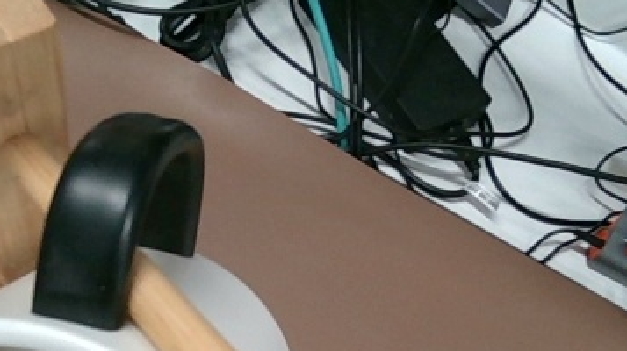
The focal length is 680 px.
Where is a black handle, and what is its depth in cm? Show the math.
Position in the image: (130, 186)
Edge pixels: (101, 327), (144, 115)
Size in pixels = √((144 - 101)² + (327 - 115)²) = 216 px
Actual size ≈ 4.0 cm
Depth = focal length · actual size / size in pixels = 680 · 4.0 / 216 = 12.6 cm
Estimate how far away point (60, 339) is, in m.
0.108
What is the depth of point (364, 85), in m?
0.563
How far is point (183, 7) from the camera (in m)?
0.535
